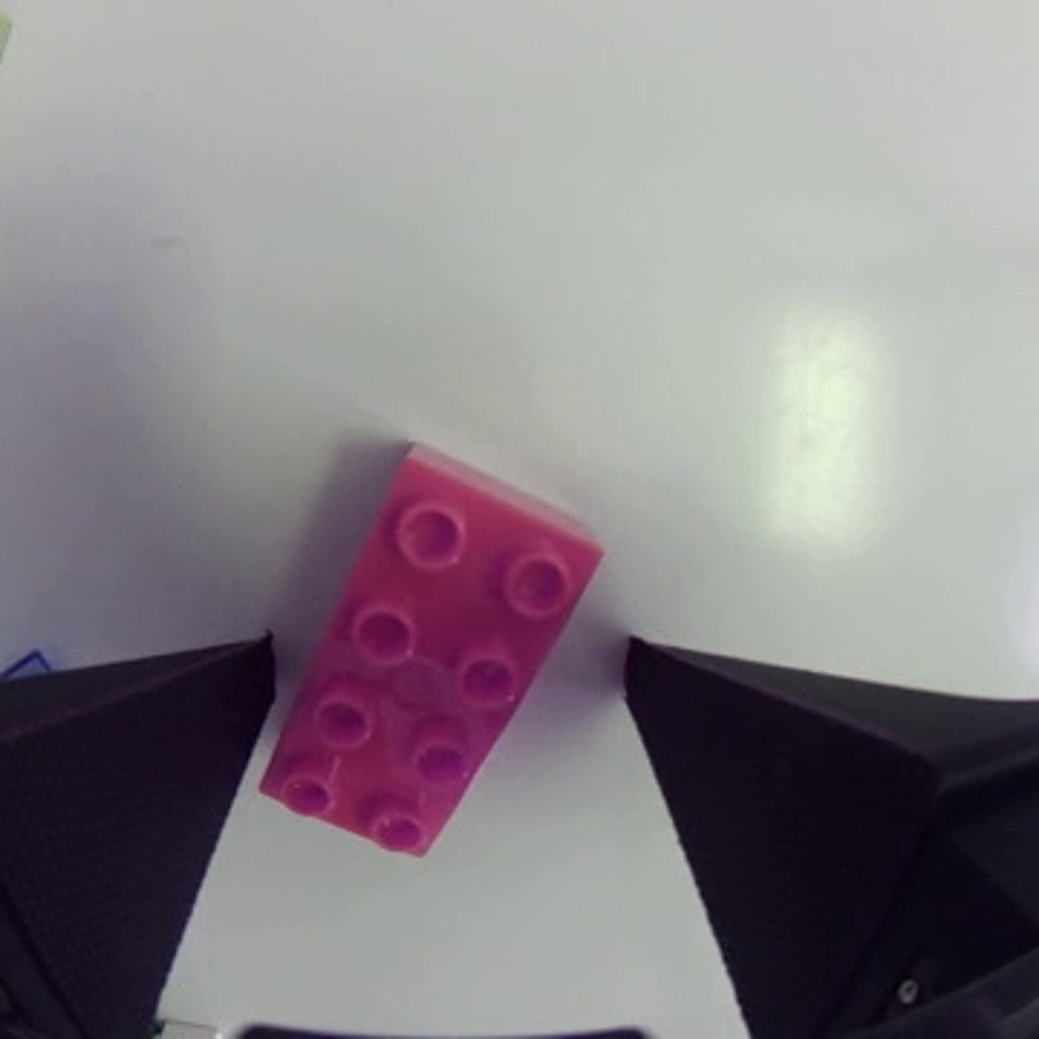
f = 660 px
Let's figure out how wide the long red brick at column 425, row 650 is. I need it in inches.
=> Approximately 1.3 inches
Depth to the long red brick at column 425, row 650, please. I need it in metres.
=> Approximately 0.101 metres
